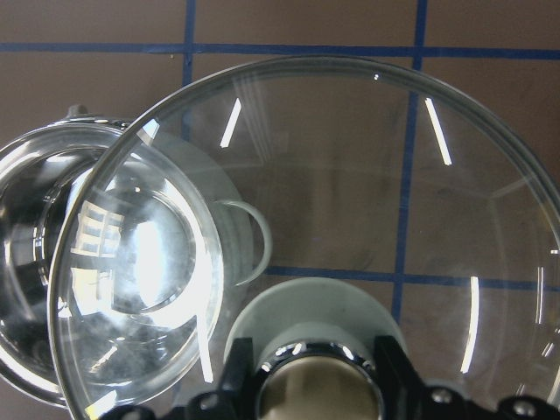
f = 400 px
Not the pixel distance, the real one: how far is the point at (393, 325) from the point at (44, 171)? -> ~33.1 cm
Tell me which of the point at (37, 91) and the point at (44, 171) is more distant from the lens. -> the point at (37, 91)
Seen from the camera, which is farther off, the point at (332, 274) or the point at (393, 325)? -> the point at (332, 274)
